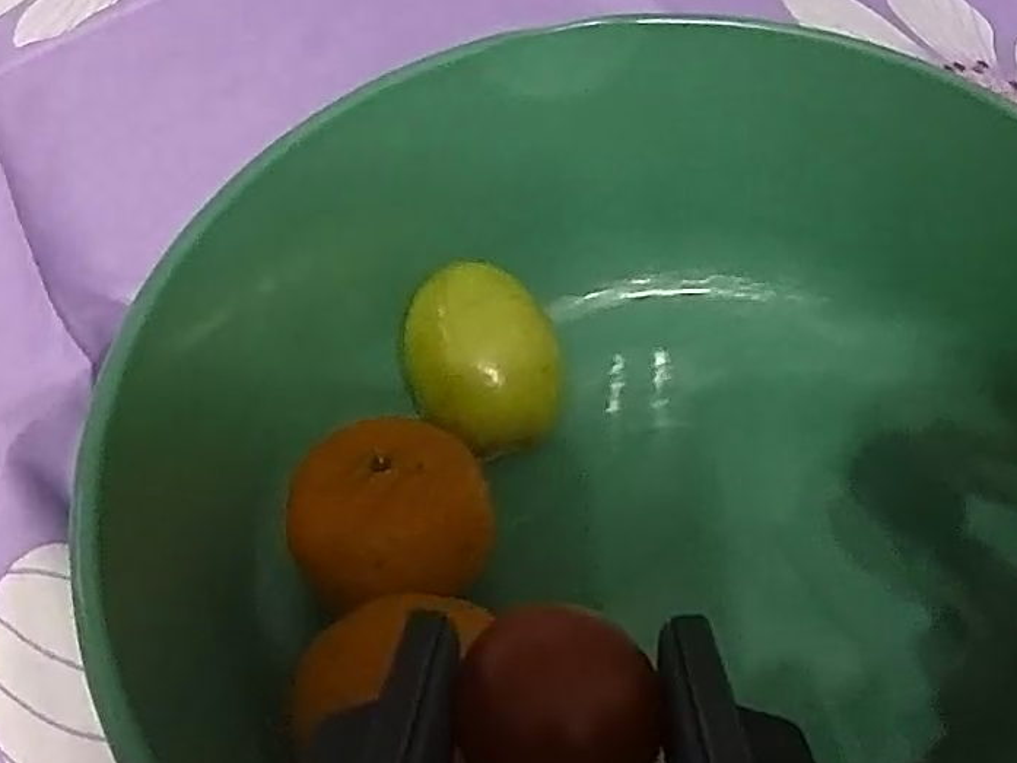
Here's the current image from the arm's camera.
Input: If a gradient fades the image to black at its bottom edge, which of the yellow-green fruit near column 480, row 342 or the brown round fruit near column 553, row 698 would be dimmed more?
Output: The brown round fruit.
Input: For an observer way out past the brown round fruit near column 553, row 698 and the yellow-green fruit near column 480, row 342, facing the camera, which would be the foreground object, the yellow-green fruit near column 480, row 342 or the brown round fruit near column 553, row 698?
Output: The yellow-green fruit.
